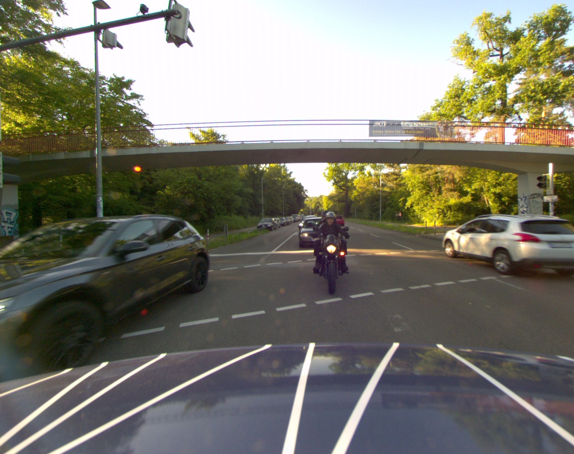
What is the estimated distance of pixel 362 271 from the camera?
705cm

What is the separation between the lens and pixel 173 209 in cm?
2017

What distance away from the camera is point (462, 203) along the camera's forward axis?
943 inches

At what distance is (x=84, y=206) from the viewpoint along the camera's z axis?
80.3ft

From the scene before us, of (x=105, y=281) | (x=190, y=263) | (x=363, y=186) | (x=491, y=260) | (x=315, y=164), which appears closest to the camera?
(x=105, y=281)

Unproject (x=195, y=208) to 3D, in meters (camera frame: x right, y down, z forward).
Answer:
(-7.31, -1.50, 21.15)

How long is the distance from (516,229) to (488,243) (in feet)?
2.99

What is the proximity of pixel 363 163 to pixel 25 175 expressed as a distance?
22.0 m

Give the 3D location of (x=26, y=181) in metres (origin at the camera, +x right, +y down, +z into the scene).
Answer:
(-17.10, -3.04, 18.32)

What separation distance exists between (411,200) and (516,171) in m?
13.9

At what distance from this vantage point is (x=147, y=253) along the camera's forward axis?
430 centimetres

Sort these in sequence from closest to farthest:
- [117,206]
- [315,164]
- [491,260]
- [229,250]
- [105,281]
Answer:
1. [105,281]
2. [491,260]
3. [229,250]
4. [315,164]
5. [117,206]

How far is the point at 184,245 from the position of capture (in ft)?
17.4

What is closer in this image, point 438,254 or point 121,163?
point 438,254

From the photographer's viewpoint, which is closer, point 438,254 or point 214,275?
point 214,275

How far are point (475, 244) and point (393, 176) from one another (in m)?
38.2

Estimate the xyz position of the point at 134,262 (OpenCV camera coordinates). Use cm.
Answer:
(-203, 48, 362)

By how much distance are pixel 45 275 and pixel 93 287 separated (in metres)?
0.62

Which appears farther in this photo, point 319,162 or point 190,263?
point 319,162

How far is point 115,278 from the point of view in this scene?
11.4 ft

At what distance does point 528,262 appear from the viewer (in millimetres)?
5006

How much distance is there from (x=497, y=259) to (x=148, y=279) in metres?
7.80

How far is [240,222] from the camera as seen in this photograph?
34002 mm
